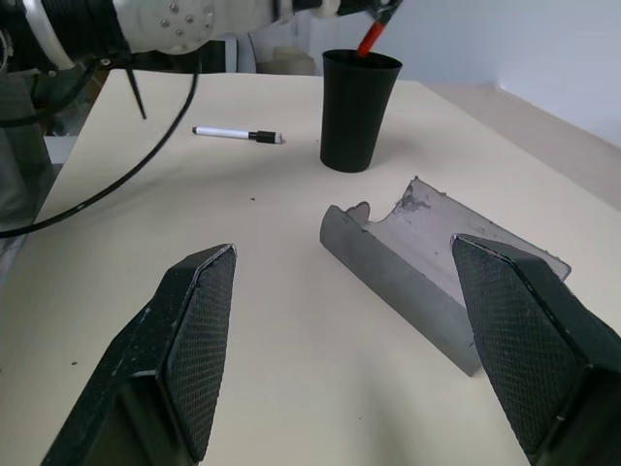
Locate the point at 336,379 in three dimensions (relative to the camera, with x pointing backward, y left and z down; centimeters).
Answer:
(-21.5, -1.6, 8.2)

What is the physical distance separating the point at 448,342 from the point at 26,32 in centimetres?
32.6

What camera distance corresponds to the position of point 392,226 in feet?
1.115

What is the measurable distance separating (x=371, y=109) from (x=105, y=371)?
1.227 ft

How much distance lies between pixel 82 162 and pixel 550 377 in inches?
16.44

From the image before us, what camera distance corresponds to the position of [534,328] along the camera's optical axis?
0.067 metres

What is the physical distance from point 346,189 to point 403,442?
25.1cm

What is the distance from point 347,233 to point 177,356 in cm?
23.1

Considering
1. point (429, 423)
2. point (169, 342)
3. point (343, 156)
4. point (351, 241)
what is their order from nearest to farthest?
point (169, 342) → point (429, 423) → point (351, 241) → point (343, 156)

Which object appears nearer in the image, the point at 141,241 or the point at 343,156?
the point at 141,241

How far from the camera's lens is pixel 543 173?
1.603 ft

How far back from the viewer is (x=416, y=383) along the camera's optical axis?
0.218 metres

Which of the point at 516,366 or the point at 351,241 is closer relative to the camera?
the point at 516,366

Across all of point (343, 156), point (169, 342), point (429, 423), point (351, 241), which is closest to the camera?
point (169, 342)

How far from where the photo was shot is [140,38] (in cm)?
26.4

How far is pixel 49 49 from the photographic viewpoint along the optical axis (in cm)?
24.7

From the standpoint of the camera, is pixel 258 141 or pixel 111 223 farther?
pixel 258 141

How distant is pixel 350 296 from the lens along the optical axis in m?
0.268

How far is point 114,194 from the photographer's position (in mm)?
336

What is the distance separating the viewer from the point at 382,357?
0.229 meters

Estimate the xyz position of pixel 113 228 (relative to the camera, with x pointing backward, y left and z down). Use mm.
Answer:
(-301, 154, -3)

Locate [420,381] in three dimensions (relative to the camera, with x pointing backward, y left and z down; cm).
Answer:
(-21.9, -6.5, 8.5)

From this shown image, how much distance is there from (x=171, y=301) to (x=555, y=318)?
2.60 inches
